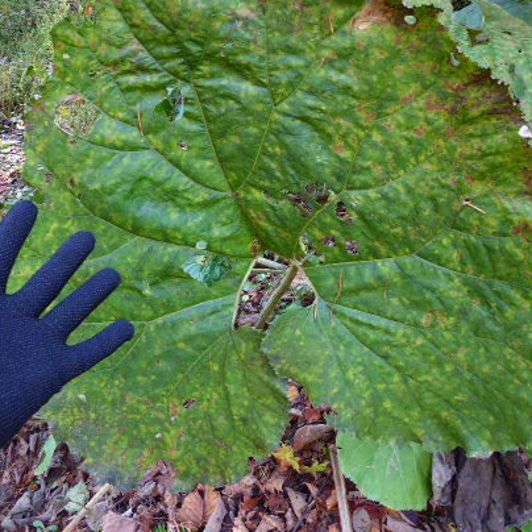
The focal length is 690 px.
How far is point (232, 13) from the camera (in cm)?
46.0
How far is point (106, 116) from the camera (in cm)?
52.1
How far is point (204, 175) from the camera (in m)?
0.523
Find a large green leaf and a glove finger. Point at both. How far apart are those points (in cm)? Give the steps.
Large green leaf: pixel (296, 188), depth ≈ 49.4 cm
Glove finger: pixel (4, 249), depth ≈ 48.4 cm
Difference across the image ≈ 21.1 cm
Depth difference = 49.4 − 48.4 = 1.0 cm
Total distance = √(difference across the image² + depth difference²) = √(21.1² + 1.0²) = 21.1 cm
